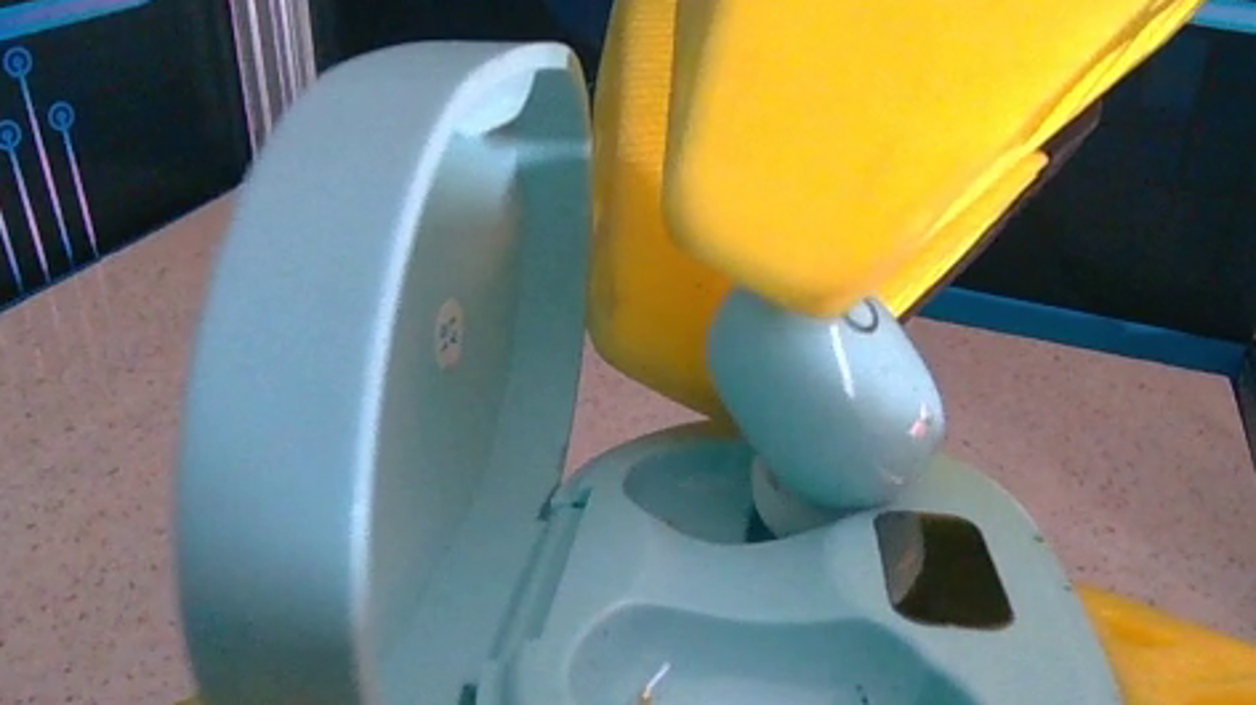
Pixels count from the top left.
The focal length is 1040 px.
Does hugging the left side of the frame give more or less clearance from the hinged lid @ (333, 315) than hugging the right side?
Less.

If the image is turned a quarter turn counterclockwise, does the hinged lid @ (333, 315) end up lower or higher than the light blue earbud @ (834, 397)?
Lower.

